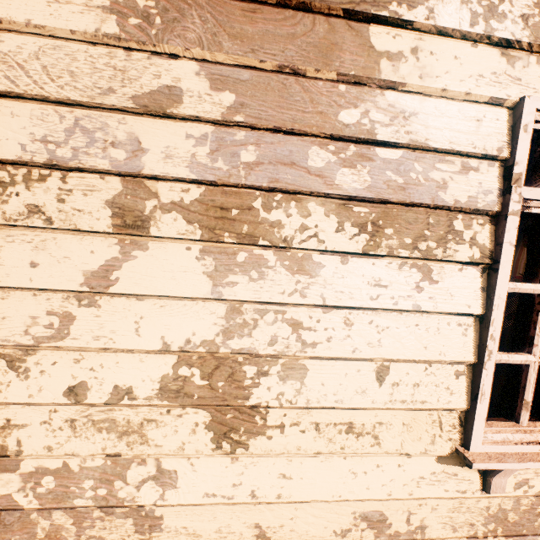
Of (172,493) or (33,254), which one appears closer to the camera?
(33,254)

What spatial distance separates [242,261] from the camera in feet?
3.37

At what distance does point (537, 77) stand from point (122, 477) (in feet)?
7.46

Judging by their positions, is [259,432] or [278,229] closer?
[278,229]

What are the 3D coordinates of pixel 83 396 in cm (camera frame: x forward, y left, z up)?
(100, 70, -47)

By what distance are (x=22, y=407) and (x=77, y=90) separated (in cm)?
115

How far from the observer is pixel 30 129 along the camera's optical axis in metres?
0.90

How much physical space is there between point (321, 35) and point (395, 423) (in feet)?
5.12

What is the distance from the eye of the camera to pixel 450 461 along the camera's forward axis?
1220 millimetres

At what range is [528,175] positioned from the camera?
4.29 ft

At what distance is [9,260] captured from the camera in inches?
36.9

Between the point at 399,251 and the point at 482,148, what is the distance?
52 centimetres

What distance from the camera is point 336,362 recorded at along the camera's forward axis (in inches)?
43.9

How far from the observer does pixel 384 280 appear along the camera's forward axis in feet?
3.58

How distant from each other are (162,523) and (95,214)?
1.25m

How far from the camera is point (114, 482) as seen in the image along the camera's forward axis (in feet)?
3.47

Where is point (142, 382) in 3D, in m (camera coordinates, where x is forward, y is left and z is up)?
(1.03, 0.49, -0.43)

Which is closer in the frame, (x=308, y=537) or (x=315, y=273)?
(x=315, y=273)

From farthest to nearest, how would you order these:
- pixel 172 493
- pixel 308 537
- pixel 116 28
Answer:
1. pixel 308 537
2. pixel 172 493
3. pixel 116 28

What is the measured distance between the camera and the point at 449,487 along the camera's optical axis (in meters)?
1.22

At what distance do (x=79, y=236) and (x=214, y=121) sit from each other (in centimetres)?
63

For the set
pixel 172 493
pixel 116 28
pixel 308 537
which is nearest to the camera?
pixel 116 28

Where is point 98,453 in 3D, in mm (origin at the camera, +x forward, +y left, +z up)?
(1031, 656, -701)
